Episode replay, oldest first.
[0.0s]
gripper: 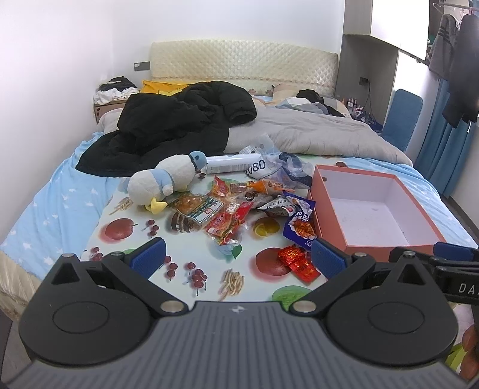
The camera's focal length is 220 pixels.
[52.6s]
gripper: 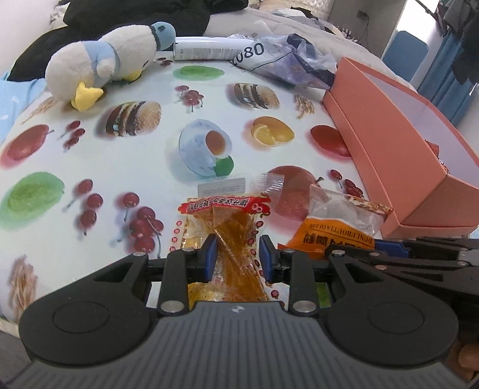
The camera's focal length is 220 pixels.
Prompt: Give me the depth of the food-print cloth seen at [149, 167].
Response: 0.238 meters.

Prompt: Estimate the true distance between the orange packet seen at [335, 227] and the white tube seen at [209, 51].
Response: 0.463 meters.

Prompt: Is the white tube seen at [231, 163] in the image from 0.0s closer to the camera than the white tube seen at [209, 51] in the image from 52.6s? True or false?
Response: False.

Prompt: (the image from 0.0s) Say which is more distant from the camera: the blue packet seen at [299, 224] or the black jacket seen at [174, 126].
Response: The black jacket.

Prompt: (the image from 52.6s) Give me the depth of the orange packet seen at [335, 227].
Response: 0.159 meters.

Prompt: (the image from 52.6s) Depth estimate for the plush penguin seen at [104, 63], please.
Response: 0.251 meters.

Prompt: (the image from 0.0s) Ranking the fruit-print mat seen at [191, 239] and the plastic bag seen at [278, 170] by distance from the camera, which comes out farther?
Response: The plastic bag.

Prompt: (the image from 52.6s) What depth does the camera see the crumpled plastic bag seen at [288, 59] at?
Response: 0.388 meters.

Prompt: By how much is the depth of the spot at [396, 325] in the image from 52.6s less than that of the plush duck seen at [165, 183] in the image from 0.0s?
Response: 0.538 meters.

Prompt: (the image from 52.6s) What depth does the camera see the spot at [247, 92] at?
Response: 0.388 meters.

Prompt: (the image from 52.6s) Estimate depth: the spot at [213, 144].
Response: 0.283 meters.

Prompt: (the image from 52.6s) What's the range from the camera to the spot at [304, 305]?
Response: 0.061 meters.

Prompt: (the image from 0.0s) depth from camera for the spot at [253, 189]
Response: 0.639 meters.

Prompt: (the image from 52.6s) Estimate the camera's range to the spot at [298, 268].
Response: 0.085 meters.

